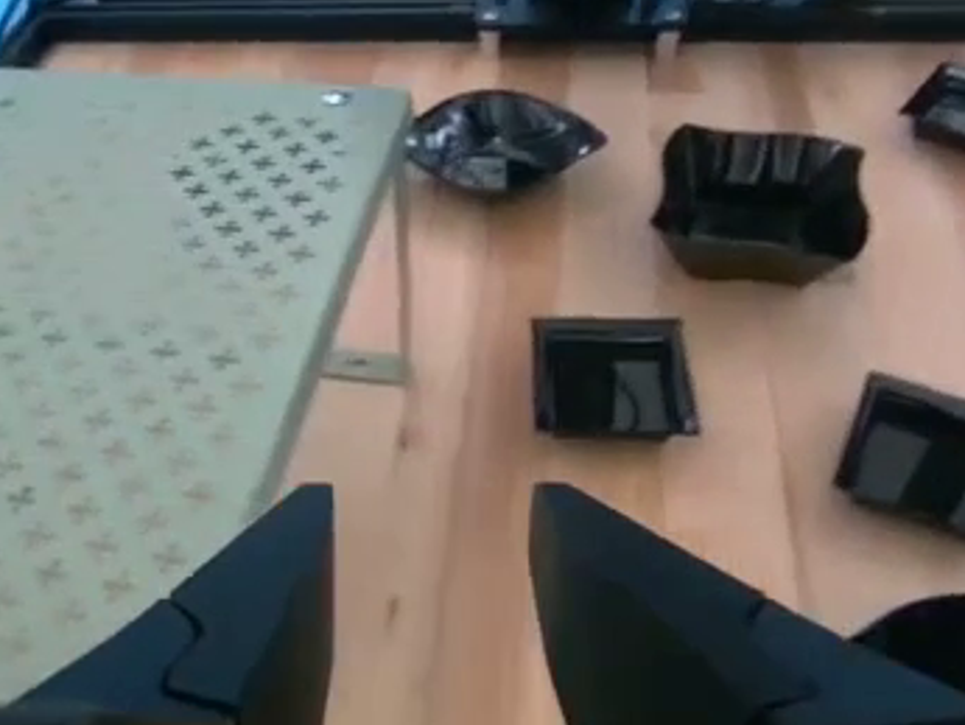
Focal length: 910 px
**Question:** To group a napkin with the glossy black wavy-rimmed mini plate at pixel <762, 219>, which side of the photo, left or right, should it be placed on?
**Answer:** Right

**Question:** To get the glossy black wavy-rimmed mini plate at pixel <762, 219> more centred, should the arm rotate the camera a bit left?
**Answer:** No

